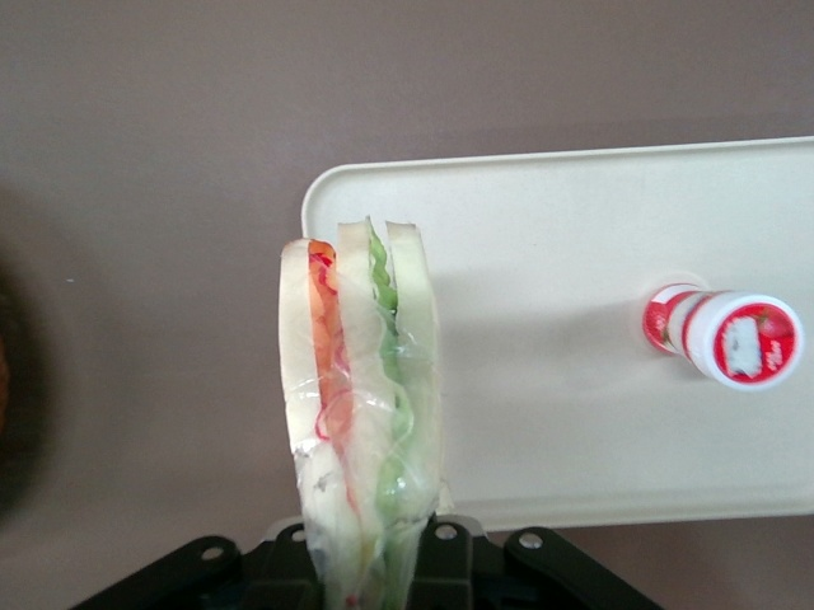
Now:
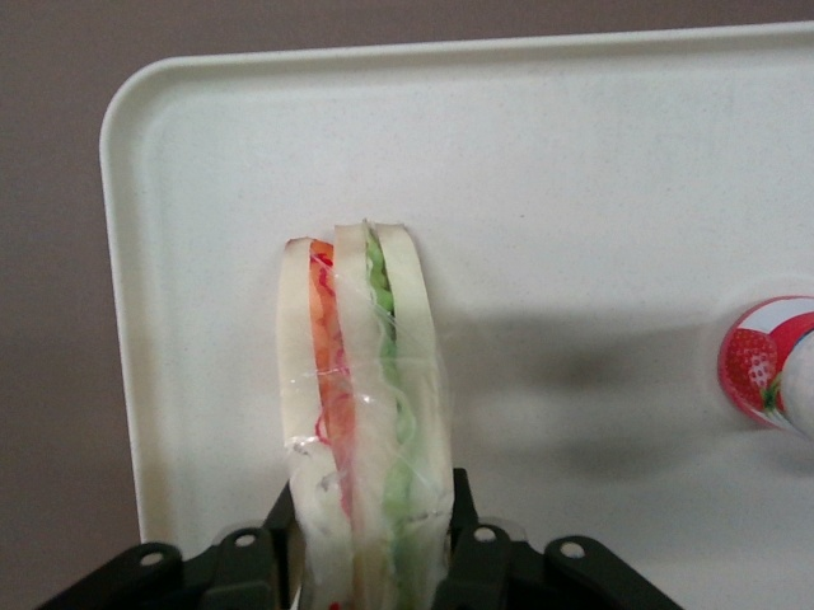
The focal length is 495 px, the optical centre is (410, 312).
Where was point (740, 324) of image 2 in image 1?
[653, 299]
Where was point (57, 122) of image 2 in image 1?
[266, 197]
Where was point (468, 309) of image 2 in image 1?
[507, 296]
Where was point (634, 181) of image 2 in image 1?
[594, 224]
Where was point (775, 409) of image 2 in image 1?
[668, 342]
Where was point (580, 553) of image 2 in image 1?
on the gripper
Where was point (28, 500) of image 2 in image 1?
[244, 421]
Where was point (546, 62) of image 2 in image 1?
[546, 162]
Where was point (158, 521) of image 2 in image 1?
hidden
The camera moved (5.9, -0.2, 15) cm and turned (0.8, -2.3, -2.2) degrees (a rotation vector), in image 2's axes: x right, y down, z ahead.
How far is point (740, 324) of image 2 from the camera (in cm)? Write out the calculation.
Same point in image 1: (653, 299)
Lens distortion: small
With the camera's turn undone = (653, 299) rotated by (-0.8, 2.3, 2.2) degrees = (678, 316)
Disparity in x = 678 − 740 = -62 px
Pixels from centre = 678 − 410 = 268 px
Depth = (focal length × move right − pixels from centre × move ahead) ÷ disparity = (495 × 5.9 − 268 × 15) ÷ (-62) = (2920.5 − 4020) ÷ (-62) = -1099.5 ÷ (-62) = 17.7 cm
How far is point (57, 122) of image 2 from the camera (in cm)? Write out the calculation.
Same point in image 1: (266, 197)
Lens distortion: small
With the camera's turn undone = (266, 197) rotated by (-0.8, 2.3, 2.2) degrees = (292, 200)
Disparity in x = 292 − 57 = 235 px
Pixels from centre = 292 − 410 = -118 px
Depth = (focal length × move right − pixels from centre × move ahead) ÷ disparity = (495 × 5.9 − (-118) × 15) ÷ 235 = (2920.5 − (-1770)) ÷ 235 = 4690.5 ÷ 235 = 20.0 cm
